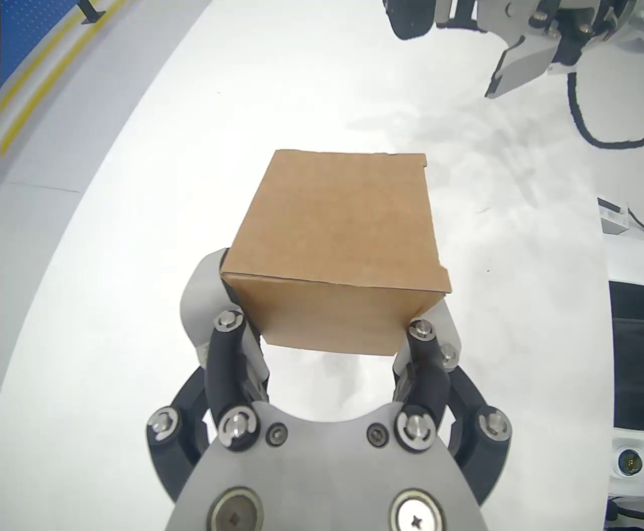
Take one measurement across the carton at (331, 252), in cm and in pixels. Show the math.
True size ≈ 7.5 cm
Endpoints: (229, 249), (438, 256)
Size in pixels = √((438 − 229)² + (256 − 249)²) = 209 px
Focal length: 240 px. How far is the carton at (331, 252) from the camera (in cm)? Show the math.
Distance = focal length × true size ÷ size in pixels = 240 × 7.5 ÷ 209 = 8.6 cm
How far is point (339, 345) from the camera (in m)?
0.124
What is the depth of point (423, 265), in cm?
8.2
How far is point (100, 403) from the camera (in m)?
0.204
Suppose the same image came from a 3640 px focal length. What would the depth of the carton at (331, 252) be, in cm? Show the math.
Distance = focal length × true size ÷ size in pixels = 3640 × 7.5 ÷ 209 = 130.6 cm
